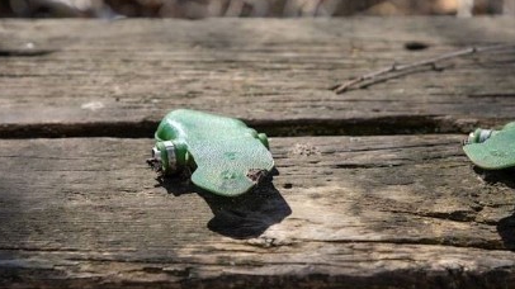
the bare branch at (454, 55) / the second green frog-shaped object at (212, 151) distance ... 10.2 in
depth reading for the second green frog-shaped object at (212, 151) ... 35.3 in
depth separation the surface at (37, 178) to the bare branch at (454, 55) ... 5.8 in
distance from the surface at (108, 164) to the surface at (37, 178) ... 1.9 in
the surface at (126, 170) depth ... 36.5 in
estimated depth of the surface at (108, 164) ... 36.8 in
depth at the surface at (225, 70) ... 41.4 in
